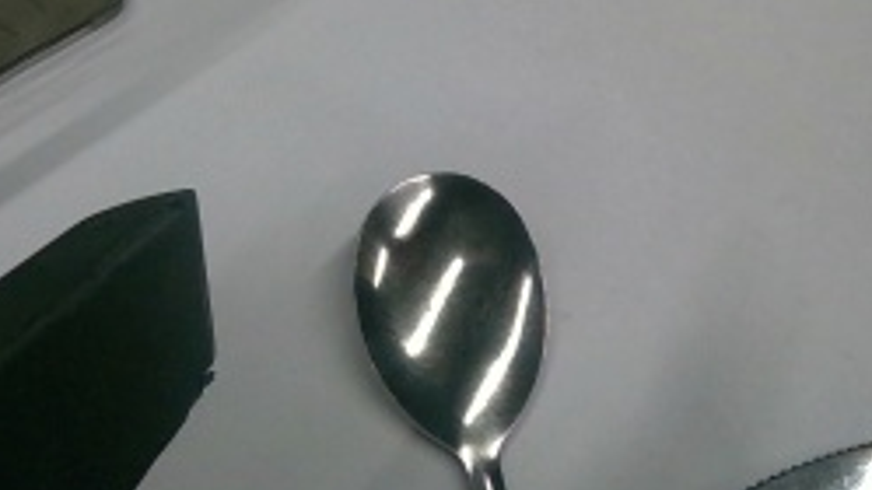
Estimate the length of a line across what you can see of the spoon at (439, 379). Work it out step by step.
Physical span: about 2.7 cm
Opposite edges: (383, 379), (534, 379)
Apparent span = 534 - 383 = 151 px
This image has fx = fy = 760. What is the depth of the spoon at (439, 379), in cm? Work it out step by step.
Depth = focal length * physical span / apparent span = 760 * 2.7 / 151 = 13.6 cm
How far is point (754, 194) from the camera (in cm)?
17.6
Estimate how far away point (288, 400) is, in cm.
13.4
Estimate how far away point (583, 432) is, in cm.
13.5
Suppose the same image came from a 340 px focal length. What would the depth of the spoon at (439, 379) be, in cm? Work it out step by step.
Depth = focal length * physical span / apparent span = 340 * 2.7 / 151 = 6.1 cm
